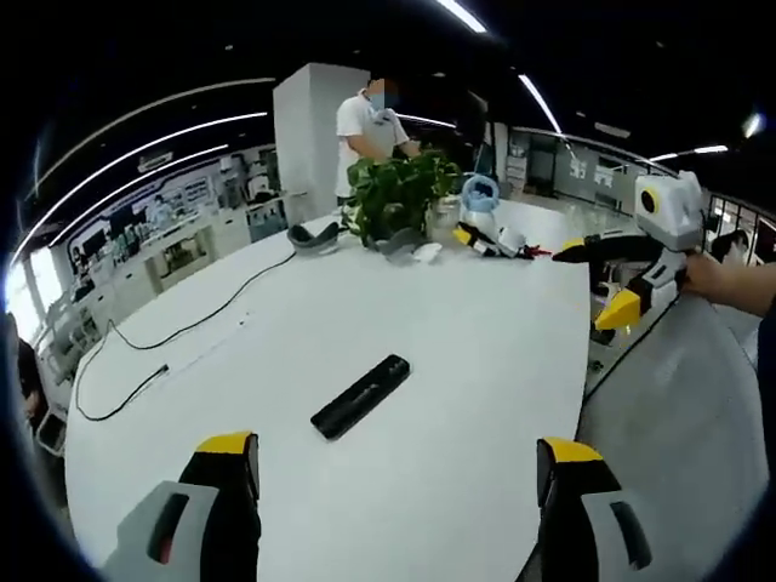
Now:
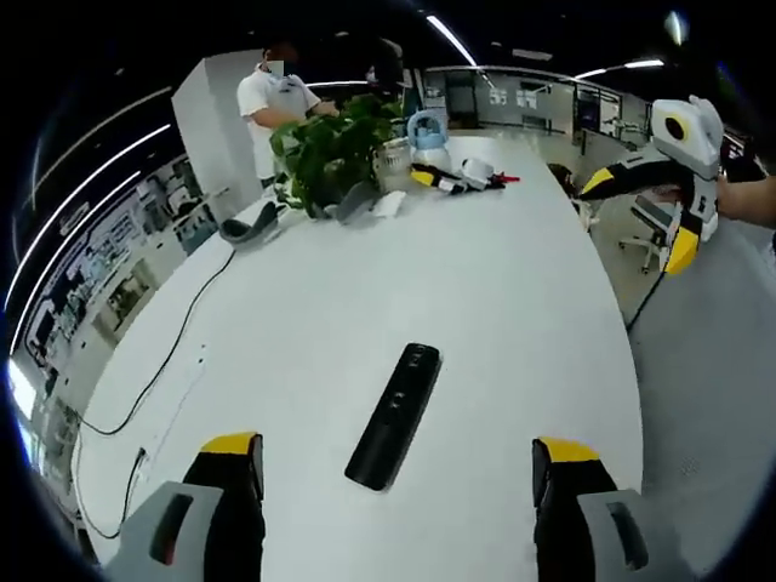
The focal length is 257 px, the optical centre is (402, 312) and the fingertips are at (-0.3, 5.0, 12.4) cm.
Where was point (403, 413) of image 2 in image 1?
[368, 396]
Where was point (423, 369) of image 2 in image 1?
[395, 373]
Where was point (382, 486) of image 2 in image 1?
[332, 436]
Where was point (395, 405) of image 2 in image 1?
[365, 390]
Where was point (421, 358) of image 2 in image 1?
[396, 366]
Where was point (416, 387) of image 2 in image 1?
[384, 383]
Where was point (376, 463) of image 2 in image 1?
[337, 423]
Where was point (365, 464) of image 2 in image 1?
[329, 419]
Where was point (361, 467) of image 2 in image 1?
[325, 419]
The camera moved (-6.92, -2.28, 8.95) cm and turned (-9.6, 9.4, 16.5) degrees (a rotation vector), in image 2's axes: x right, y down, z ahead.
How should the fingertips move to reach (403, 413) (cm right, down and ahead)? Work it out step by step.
Same point in image 1: (368, 396)
Lens distortion: small
Corrected for the turn = (368, 396) rotated by (9.6, -9.4, -16.5) degrees = (346, 365)
Parallax in x = 346 - 403 = -57 px
Pixels from centre = 346 - 402 = -56 px
Depth = (focal length * move right - pixels from centre * move ahead) / parallax = (257 * (-6.92) - (-56) * 8.95) / (-57) = (-1778.44 - (-501.2)) / (-57) = -1277.24 / (-57) = 22.4 cm
Right of the camera ≈ 0.0 cm
Down from the camera ≈ 9.3 cm
Offset = (right, down, depth) - fingertips = (0.0, 9.3, 22.4) - (-0.3, 5.0, 12.4) = (0.3, 4.3, 10.0) cm
Would the fingertips close on that exact spot? no
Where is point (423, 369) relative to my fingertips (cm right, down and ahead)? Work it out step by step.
Same point in image 1: (395, 373)
Lens distortion: small
Corrected for the turn = (395, 373) rotated by (9.6, -9.4, -16.5) degrees = (365, 335)
Parallax in x = 365 - 423 = -58 px
Pixels from centre = 365 - 402 = -37 px
Depth = (focal length * move right - pixels from centre * move ahead) / parallax = (257 * (-6.92) - (-37) * 8.95) / (-58) = (-1778.44 - (-331.15)) / (-58) = -1447.29 / (-58) = 25.0 cm
Right of the camera = (x - centre x) * depth / focal length = (423 - 402) * 25.0 / 257 = 2.0 cm
Down from the camera = (y - centre y) * depth / focal length = (369 - 312) * 25.0 / 257 = 5.5 cm
Offset = (right, down, depth) - fingertips = (2.0, 5.5, 25.0) - (-0.3, 5.0, 12.4) = (2.3, 0.5, 12.6) cm
Would the fingertips close on that exact spot? no
